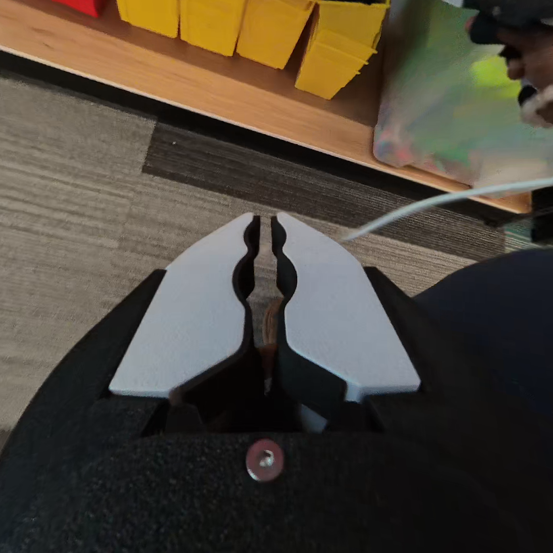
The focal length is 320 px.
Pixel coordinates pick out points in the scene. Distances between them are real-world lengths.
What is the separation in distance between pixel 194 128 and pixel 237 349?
2.211 ft

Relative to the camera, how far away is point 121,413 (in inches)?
2.48

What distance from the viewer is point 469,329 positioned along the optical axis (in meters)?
0.138

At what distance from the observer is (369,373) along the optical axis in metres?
0.070

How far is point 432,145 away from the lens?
1.830 feet

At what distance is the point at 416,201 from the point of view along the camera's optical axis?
0.780m

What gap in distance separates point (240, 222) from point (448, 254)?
81.9 centimetres

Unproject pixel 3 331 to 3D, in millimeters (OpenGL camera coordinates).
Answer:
(-442, -83, -519)

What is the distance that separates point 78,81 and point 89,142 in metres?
0.105

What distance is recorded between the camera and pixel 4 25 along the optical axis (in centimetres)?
46.2

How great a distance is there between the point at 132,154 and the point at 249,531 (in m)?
0.678

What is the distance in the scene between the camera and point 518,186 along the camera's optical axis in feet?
2.052

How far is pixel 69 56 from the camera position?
1.608 feet

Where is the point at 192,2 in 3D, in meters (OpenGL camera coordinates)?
(-0.133, 0.441, -0.453)

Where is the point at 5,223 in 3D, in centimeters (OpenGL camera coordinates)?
(-46.6, 9.7, -52.7)

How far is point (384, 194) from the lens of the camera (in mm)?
765

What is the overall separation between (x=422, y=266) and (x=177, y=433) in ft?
2.652

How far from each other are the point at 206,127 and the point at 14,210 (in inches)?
14.83
